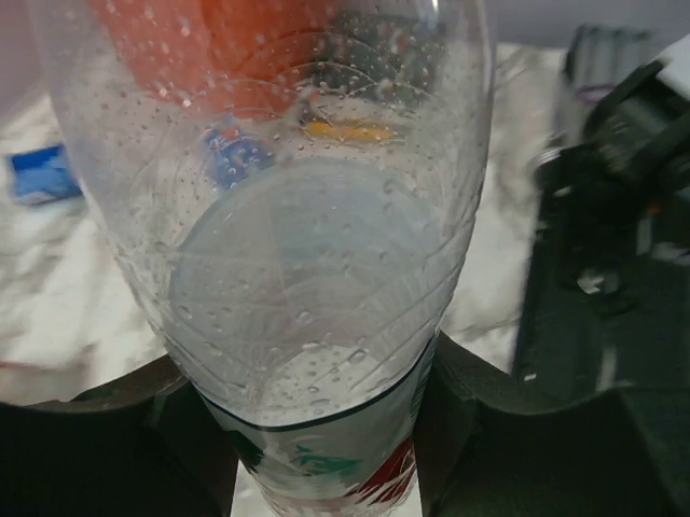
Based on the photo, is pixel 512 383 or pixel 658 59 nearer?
pixel 512 383

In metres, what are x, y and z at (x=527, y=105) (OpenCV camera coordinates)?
(0.223, -0.198, 0.522)

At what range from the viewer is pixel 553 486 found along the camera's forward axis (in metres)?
0.049

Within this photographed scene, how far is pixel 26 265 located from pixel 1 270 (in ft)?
0.090

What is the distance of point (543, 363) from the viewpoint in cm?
36.3

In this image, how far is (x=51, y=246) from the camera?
47.2cm

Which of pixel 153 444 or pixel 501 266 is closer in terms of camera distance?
pixel 153 444

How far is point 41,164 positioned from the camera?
1.550ft

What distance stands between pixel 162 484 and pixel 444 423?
55 millimetres

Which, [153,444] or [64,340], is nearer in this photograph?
[153,444]

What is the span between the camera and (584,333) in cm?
37.3

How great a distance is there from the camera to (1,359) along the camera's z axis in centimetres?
40.8

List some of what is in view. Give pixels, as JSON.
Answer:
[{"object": "bottle", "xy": [292, 215]}]

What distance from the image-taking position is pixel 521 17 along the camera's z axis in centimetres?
58.3

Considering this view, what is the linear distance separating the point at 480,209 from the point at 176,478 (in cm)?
42.2

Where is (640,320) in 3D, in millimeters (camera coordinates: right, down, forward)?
(263, 51, 375)

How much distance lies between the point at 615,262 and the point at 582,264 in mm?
31

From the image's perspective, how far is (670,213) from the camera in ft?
1.407
